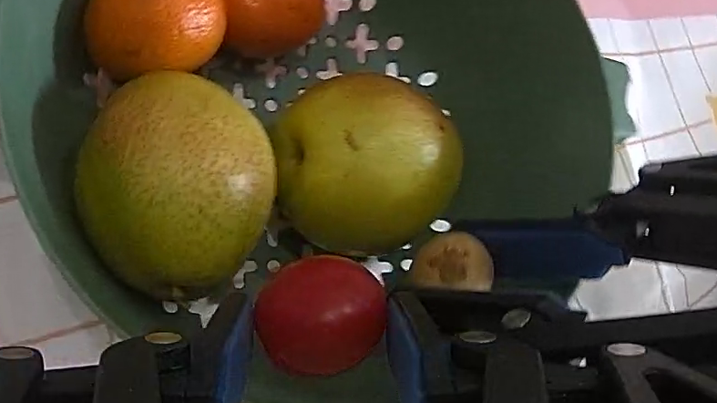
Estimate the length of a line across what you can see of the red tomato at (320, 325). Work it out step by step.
Actual size ≈ 2.7 cm
Edge pixels: (320, 256), (320, 376)
Size in pixels = 376 - 256 = 120 px
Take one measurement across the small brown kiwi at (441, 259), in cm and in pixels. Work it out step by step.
Actual size ≈ 2.2 cm
Edge pixels: (414, 258), (492, 263)
Size in pixels = sqrt((492 - 414)^2 + (263 - 258)^2) = 78 px
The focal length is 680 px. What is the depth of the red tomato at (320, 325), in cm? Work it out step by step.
Distance from the camera = focal length * actual size / size in pixels = 680 * 2.7 / 120 = 15.3 cm
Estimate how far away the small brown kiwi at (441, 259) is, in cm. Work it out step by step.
Distance from the camera = focal length * actual size / size in pixels = 680 * 2.2 / 78 = 19.2 cm
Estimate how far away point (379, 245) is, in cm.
22.8
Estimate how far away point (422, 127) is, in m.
0.221
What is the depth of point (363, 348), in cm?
14.5
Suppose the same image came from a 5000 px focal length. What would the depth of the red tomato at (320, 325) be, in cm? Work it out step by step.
Distance from the camera = focal length * actual size / size in pixels = 5000 * 2.7 / 120 = 112.5 cm
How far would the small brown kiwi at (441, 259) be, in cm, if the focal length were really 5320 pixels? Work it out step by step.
Distance from the camera = focal length * actual size / size in pixels = 5320 * 2.2 / 78 = 150.1 cm
